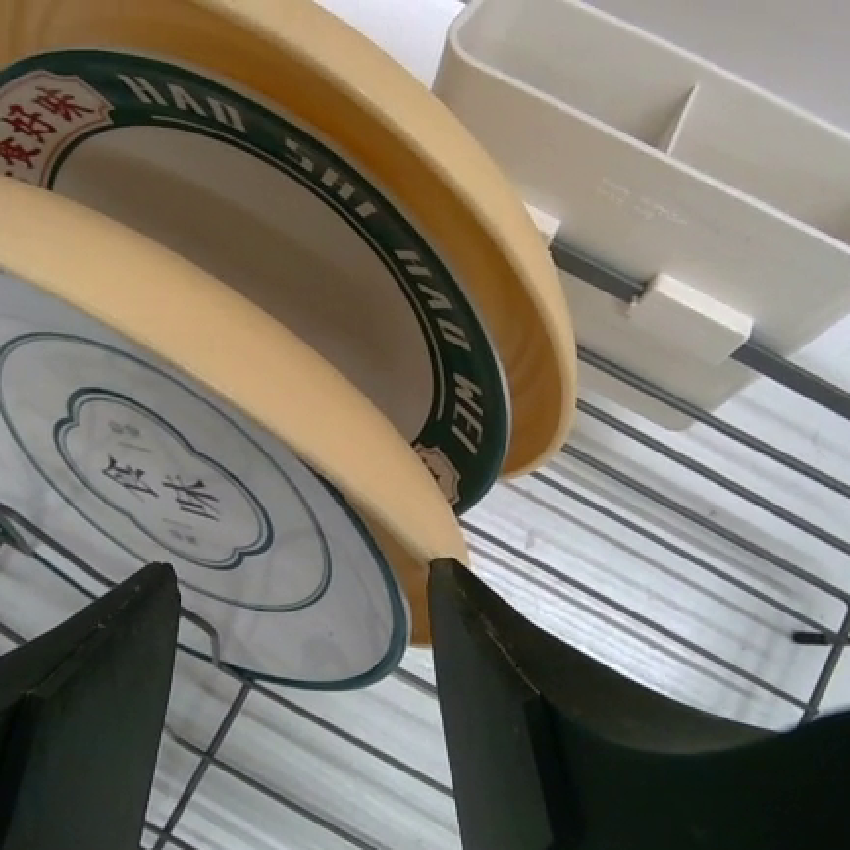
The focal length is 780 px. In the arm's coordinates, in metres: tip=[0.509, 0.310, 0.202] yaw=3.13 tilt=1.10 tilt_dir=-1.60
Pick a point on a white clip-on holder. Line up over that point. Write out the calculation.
White clip-on holder: at (711, 216)
Where the gripper would land: (302, 606)
Offset right in the picture ≈ 0.102 m
Offset up in the picture ≈ 0.091 m
Picture right, in the arm's axes = (cos(yaw), sin(yaw)) = (cos(3.13), sin(3.13)) = (-1.000, 0.012)
Picture up, in the arm's axes = (-sin(yaw), cos(yaw)) = (-0.012, -1.000)
Move = offset right × picture right + offset up × picture up = 0.102 × (-1.000, 0.012) + 0.091 × (-0.012, -1.000) = (-0.103, -0.090) m
Target = tip + move = (0.509, 0.310) + (-0.103, -0.090) = (0.406, 0.220) m
Distance to move = √((-0.103)² + (-0.090)²) = 0.137 m
Lined up before the move (within 0.02 m)? 0.137 ≥ 0.02, so no
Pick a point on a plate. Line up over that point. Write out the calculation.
Plate: at (57, 354)
Where the gripper would land: (302, 606)
Offset right in the picture ≈ -0.063 m
Offset up in the picture ≈ 0.060 m
Picture right, in the arm's axes = (cos(yaw), sin(yaw)) = (cos(3.13), sin(3.13)) = (-1.000, 0.012)
Picture up, in the arm's axes = (-sin(yaw), cos(yaw)) = (-0.012, -1.000)
Move = offset right × picture right + offset up × picture up = -0.063 × (-1.000, 0.012) + 0.060 × (-0.012, -1.000) = (0.062, -0.061) m
Target = tip + move = (0.509, 0.310) + (0.062, -0.061) = (0.571, 0.249) m
Distance to move = √(0.062² + (-0.061)²) = 0.087 m
Lined up before the move (within 0.02 m)? 0.087 ≥ 0.02, so no
